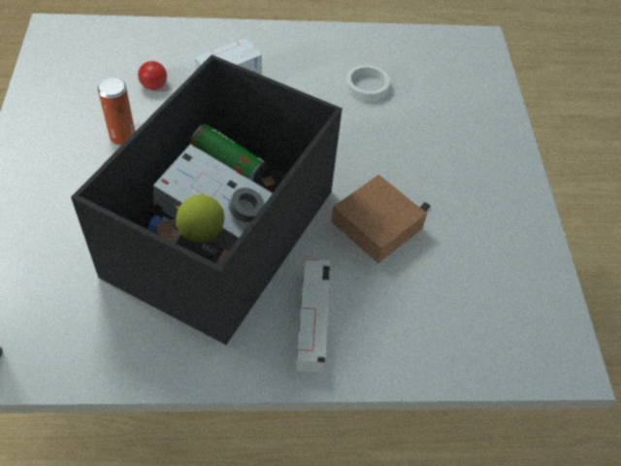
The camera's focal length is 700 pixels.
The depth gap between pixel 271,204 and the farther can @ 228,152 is 0.16 m.
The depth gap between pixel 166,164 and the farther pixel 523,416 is 0.70 m.
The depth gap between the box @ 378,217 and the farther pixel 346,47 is 0.35 m.
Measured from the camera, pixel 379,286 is 1.23 m away.
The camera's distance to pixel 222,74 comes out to 1.25 m.
